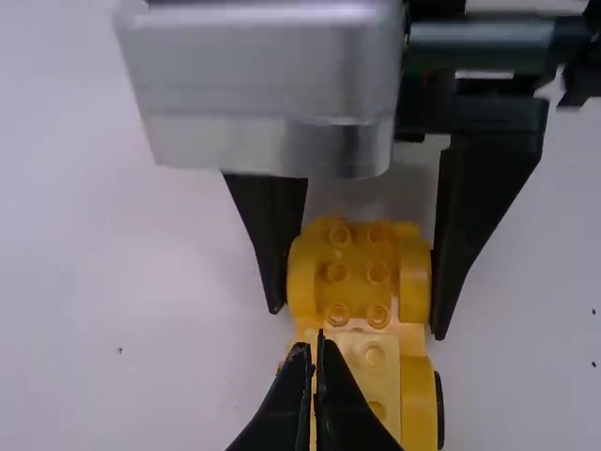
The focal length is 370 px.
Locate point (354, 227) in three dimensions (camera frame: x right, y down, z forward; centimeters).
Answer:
(1.9, -0.1, 15.0)

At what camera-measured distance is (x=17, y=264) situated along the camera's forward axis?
20.9 centimetres

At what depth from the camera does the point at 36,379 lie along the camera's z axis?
182mm

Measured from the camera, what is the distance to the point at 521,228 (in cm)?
16.8

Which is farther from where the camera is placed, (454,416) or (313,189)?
(313,189)

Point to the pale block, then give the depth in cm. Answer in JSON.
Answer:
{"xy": [373, 362], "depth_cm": 12.3}

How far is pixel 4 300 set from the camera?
0.664ft

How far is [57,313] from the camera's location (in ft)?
0.64

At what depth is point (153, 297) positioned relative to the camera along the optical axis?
188 millimetres

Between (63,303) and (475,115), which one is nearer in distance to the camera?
(475,115)

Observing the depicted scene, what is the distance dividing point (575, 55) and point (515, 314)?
10.7 cm

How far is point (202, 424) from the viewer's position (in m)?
0.16

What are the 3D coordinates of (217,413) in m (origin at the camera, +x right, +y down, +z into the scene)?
(-0.041, 0.082, 0.162)

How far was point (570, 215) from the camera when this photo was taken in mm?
166

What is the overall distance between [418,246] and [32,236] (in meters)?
0.22

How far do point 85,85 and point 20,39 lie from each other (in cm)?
9.0

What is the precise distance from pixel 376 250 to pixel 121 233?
14.4cm

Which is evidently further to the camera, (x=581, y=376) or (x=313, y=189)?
(x=313, y=189)
